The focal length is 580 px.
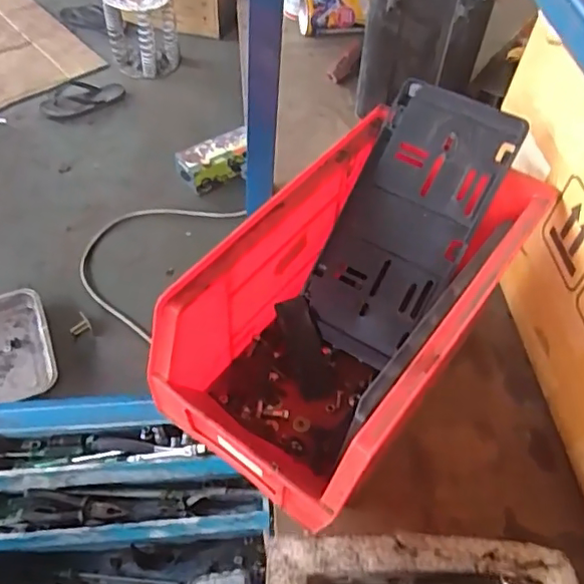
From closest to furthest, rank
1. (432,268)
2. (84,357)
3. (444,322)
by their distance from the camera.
(444,322) → (432,268) → (84,357)

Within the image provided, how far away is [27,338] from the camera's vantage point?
1286 mm

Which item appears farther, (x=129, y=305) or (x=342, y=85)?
(x=129, y=305)

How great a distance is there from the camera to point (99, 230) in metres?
1.44

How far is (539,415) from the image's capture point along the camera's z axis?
610 millimetres

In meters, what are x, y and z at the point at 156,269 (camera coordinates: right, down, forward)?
(-0.324, -0.054, 1.391)

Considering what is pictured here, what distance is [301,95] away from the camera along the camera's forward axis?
900mm

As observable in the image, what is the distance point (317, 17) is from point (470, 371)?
0.65 m

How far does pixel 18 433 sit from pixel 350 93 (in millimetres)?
811

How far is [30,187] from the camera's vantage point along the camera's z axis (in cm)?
151.3

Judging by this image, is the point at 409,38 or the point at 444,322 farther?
the point at 409,38

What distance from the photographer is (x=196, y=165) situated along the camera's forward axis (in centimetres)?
149.8

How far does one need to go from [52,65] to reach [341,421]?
1.62 metres

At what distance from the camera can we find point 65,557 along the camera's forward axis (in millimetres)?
1028

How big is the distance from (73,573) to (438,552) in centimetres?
79.6

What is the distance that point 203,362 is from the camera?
560 mm

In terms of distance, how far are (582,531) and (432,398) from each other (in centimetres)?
18.2

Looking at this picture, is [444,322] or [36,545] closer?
[444,322]

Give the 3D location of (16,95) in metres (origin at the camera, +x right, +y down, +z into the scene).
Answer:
(-0.797, -0.567, 1.690)

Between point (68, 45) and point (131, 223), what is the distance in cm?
72.9

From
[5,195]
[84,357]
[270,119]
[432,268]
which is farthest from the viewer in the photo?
[5,195]

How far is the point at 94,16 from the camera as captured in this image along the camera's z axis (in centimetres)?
192.5

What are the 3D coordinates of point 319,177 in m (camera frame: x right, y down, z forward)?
(0.027, -0.113, 0.575)
